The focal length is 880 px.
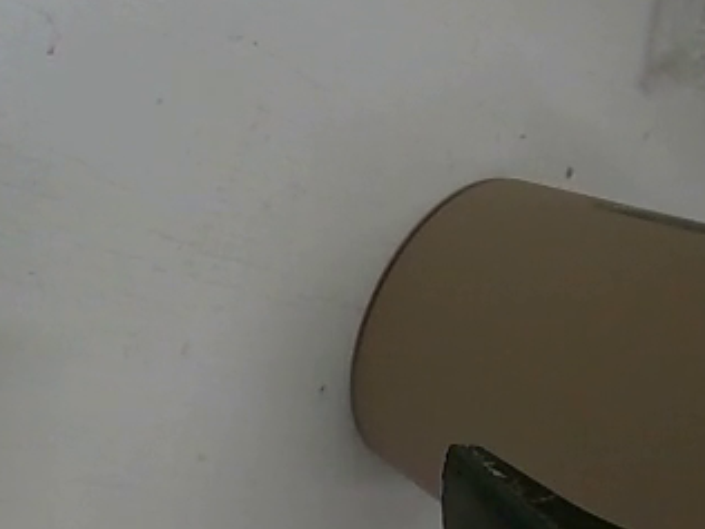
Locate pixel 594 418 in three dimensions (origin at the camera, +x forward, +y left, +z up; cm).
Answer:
(30.9, -8.2, -5.3)

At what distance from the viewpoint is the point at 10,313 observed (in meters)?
0.274

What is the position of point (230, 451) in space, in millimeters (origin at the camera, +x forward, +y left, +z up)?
(373, 53, -81)

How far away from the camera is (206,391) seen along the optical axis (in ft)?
1.149

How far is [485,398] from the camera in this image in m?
0.347

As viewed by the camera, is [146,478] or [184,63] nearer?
[184,63]

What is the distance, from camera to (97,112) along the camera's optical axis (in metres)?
0.275

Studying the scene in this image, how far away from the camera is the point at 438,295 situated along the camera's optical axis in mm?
377

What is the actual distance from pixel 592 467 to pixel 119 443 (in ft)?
0.563

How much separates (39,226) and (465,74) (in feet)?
0.681

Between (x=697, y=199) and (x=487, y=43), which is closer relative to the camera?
(x=487, y=43)

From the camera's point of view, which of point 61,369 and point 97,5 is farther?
point 61,369

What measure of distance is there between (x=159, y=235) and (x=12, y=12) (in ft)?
0.301

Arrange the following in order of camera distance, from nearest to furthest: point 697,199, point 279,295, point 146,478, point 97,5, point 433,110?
point 97,5
point 146,478
point 279,295
point 433,110
point 697,199

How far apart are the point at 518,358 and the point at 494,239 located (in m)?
0.059

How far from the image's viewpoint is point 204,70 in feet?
0.986

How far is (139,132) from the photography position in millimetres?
290

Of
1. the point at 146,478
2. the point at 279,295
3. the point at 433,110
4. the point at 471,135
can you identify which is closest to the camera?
the point at 146,478

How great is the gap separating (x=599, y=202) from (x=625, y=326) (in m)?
0.093

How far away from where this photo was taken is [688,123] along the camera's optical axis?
574 mm

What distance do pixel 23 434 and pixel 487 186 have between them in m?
0.240

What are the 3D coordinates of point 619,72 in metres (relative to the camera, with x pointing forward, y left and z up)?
(0.495, -0.137, 0.098)

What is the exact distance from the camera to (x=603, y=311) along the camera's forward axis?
317mm
